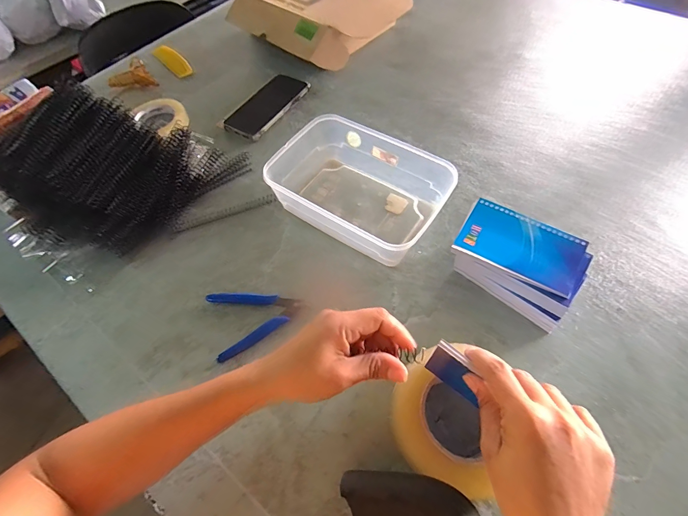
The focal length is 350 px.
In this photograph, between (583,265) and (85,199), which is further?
(85,199)

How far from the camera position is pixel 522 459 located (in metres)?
0.211

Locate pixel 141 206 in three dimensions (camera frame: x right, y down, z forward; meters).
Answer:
(-0.289, -0.073, 0.495)

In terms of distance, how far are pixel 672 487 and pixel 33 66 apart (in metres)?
1.723

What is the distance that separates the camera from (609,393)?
0.372 m

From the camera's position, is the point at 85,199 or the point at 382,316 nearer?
the point at 382,316

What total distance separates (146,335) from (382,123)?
0.513 metres

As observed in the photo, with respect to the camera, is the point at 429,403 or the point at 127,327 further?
the point at 127,327

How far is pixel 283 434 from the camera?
0.368 meters

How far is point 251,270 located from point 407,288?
212 millimetres

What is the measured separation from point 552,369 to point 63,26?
1.554m

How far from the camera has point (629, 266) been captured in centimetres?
44.6

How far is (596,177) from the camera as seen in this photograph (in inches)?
20.83

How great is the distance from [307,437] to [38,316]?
404mm

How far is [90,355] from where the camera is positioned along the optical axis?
17.01 inches

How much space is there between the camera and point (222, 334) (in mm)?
427

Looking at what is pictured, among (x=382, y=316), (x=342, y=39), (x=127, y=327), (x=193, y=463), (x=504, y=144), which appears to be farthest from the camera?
(x=342, y=39)

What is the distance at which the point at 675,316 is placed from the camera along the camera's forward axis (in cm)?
41.0

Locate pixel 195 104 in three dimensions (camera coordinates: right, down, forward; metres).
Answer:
(-0.299, -0.310, 0.698)

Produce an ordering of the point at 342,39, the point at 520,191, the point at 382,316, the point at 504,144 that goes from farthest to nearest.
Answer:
the point at 342,39
the point at 504,144
the point at 520,191
the point at 382,316

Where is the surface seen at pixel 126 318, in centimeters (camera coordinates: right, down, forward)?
(-28.6, 7.9, 45.5)

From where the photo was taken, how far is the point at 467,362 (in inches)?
10.67

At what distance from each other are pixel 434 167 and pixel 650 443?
1.262ft
